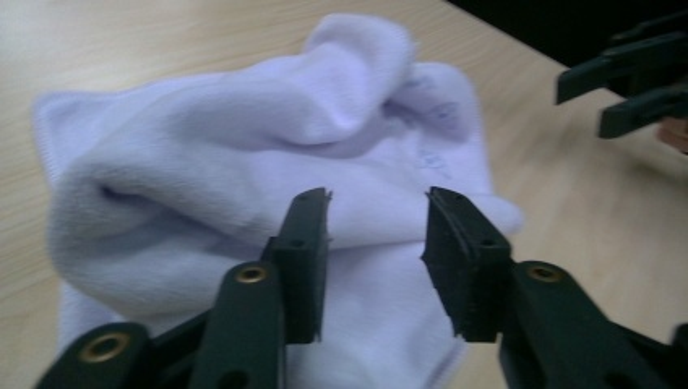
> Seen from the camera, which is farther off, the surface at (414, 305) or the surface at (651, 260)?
surface at (651, 260)
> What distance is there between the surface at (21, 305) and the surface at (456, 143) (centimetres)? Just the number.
26.4
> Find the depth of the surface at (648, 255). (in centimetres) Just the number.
25.4
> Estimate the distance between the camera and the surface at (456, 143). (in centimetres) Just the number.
27.0
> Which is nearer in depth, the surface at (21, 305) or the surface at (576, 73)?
surface at (21, 305)
